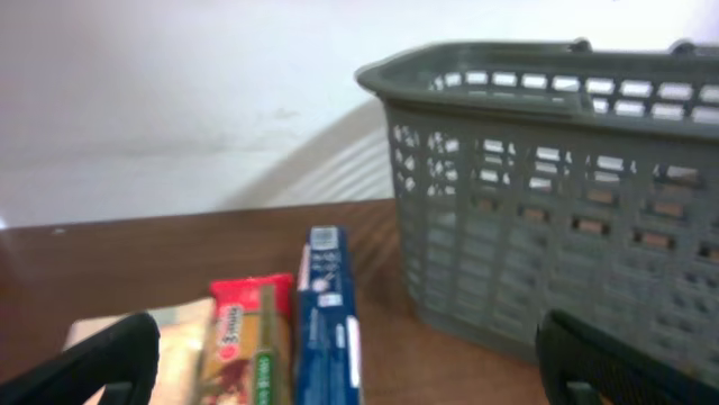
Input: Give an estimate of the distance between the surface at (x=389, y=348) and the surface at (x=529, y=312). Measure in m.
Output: 0.155 m
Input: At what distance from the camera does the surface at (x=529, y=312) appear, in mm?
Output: 321 mm
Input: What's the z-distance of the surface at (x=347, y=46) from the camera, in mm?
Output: 560 mm
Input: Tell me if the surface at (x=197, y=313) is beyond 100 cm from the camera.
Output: No
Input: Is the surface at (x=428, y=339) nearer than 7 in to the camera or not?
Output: No
